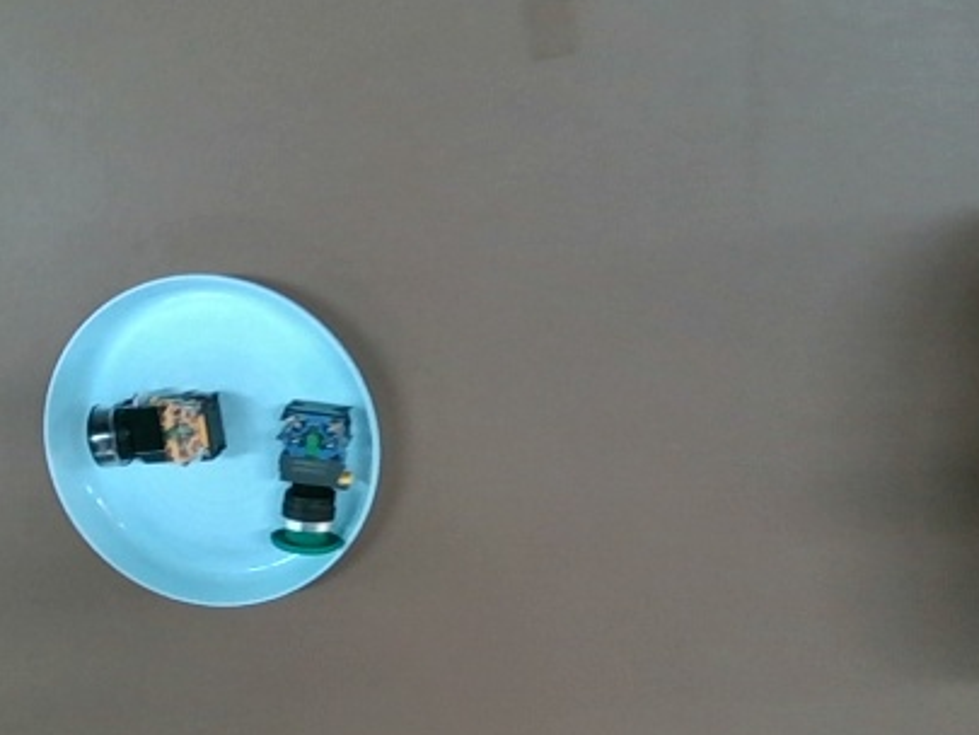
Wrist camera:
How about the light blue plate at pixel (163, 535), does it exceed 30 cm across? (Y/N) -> N.
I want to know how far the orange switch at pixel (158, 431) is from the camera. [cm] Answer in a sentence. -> Relative to the camera, the orange switch at pixel (158, 431) sits at a depth of 49.4 cm.
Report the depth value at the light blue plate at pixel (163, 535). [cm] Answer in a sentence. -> The estimated depth of the light blue plate at pixel (163, 535) from the camera is 53.4 cm.
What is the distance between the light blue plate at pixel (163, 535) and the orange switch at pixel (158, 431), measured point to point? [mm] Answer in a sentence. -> The vector from the light blue plate at pixel (163, 535) to the orange switch at pixel (158, 431) has a length of 71 mm.
